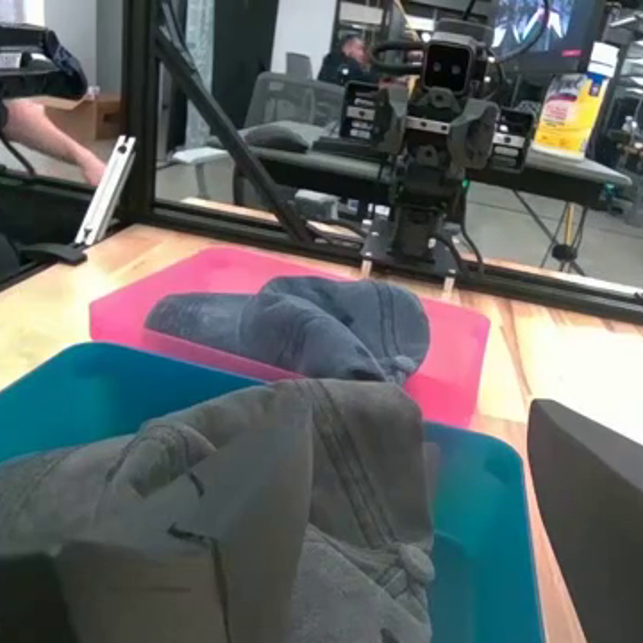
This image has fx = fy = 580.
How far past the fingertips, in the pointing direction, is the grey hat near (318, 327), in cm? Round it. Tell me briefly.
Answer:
Something like 24 cm.
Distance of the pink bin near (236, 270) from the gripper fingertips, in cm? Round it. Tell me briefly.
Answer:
My estimate: 42 cm.
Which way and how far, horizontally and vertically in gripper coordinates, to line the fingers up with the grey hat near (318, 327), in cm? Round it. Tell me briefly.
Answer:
The gripper should go 4 cm left and 7 cm down.
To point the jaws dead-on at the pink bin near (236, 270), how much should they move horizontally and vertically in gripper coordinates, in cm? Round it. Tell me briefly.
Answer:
Move the gripper 13 cm left and 8 cm down.
